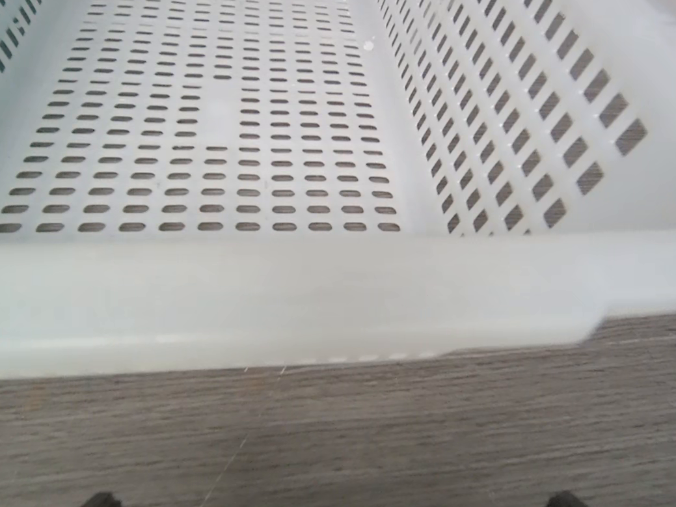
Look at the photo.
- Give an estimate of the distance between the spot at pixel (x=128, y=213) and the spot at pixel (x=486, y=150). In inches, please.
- I get 5.9in.
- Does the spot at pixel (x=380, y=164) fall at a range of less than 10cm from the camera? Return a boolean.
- false
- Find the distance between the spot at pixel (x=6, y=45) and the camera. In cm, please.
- 21.3cm from the camera.
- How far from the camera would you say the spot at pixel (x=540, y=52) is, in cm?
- About 15.2cm.
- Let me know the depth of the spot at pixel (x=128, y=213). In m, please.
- Maybe 0.184m.
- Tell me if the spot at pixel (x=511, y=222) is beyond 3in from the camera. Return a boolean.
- true
